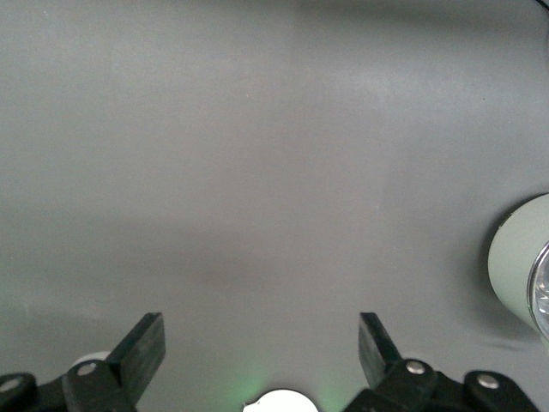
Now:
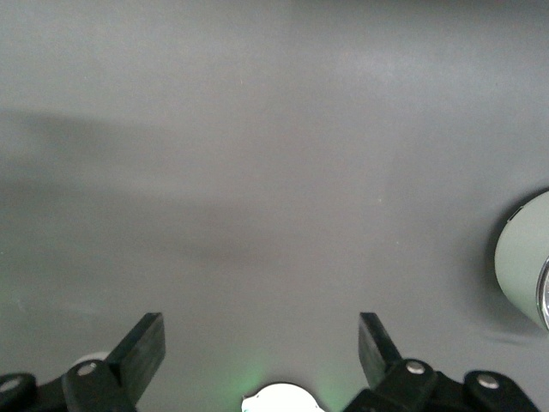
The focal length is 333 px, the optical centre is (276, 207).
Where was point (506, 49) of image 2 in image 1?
[491, 67]
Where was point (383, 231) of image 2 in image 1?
[381, 237]
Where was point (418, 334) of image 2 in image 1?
[416, 339]
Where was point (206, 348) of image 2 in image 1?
[208, 354]
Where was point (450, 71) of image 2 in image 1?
[441, 87]
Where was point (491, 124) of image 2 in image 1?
[481, 136]
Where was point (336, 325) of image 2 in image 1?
[336, 330]
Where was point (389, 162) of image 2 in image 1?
[386, 171]
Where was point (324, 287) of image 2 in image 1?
[325, 291]
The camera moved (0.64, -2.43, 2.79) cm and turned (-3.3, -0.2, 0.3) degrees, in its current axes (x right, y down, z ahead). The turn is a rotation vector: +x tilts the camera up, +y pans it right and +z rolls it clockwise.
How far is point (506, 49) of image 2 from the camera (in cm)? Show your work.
In image 1: (491, 67)
Lens distortion: small
With the camera's turn undone = (491, 67) rotated by (3.3, 0.2, -0.3) degrees = (498, 42)
Parallax in x = 498 − 506 = -8 px, too small to triangulate
Estimated depth ≈ 49.8 cm
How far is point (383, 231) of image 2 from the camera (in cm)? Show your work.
In image 1: (381, 237)
Lens distortion: small
With the camera's turn undone = (381, 237) rotated by (3.3, 0.2, -0.3) degrees = (382, 217)
Parallax in y = 217 − 231 = -14 px
Pixels from centre = 217 − 207 = 10 px
Depth = (focal length × move down − pixels from centre × move ahead) / parallax = (333 × (-2.43) − 10 × 2.79) / (-14) = (-809.19 − 27.9) / (-14) = -837.09 / (-14) = 59.8 cm
